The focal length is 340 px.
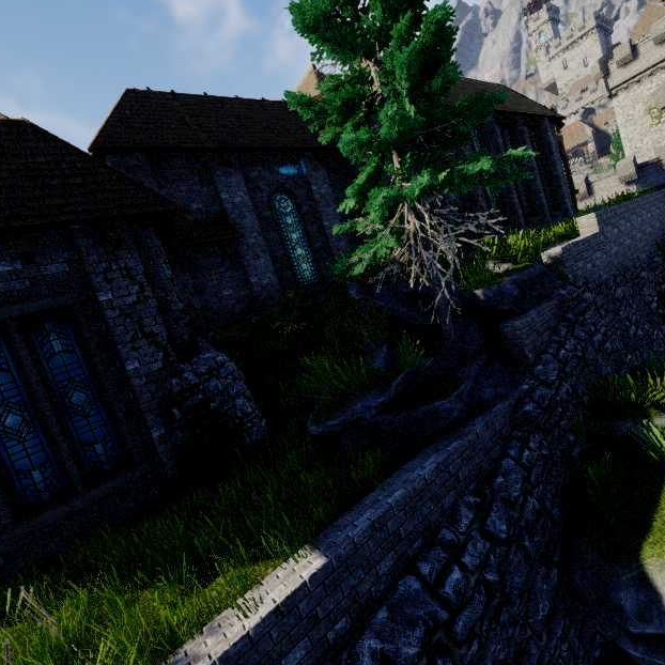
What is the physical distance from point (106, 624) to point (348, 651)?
306 cm

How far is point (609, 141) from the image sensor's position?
71070 mm

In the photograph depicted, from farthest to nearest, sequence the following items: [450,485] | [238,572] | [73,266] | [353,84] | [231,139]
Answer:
1. [231,139]
2. [353,84]
3. [73,266]
4. [450,485]
5. [238,572]

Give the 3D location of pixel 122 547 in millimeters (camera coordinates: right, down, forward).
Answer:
(-3652, 3739, 5918)

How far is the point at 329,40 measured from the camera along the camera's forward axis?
637 centimetres

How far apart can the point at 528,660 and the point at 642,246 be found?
47.3ft

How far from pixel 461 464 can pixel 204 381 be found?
5436mm

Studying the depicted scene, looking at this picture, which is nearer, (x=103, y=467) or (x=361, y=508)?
(x=361, y=508)

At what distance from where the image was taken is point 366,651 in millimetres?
4086

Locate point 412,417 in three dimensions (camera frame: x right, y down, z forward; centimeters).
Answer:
(143, 152, 615)

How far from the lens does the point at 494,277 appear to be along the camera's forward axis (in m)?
8.70

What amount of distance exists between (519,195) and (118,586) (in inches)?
797

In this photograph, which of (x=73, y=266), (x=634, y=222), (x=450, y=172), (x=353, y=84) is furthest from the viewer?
(x=634, y=222)

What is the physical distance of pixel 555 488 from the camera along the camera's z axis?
6577 mm

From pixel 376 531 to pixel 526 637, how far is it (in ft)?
9.58

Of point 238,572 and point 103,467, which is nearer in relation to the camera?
point 238,572

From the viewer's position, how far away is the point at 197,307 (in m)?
10.8

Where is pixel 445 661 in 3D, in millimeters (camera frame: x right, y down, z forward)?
(1411, 4120, 4300)

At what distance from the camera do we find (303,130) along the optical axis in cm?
1425

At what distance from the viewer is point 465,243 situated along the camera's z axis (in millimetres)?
14514

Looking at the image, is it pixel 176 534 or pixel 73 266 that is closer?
pixel 176 534

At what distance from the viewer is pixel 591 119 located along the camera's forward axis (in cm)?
7286

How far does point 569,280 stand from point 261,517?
9281mm
